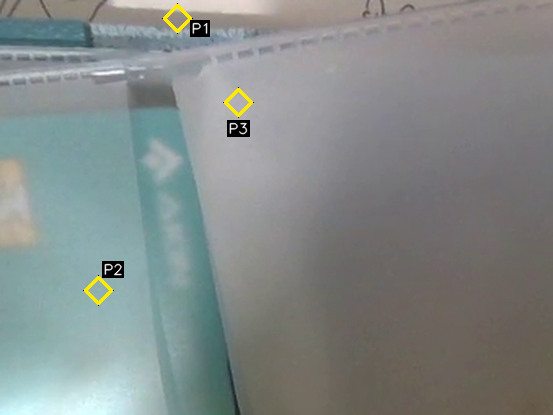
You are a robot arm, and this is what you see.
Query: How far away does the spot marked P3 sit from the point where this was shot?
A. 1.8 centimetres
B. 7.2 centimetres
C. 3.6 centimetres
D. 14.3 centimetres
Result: B. 7.2 centimetres
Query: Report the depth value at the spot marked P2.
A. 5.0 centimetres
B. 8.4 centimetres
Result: B. 8.4 centimetres
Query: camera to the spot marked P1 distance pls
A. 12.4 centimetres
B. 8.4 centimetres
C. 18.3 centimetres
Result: B. 8.4 centimetres
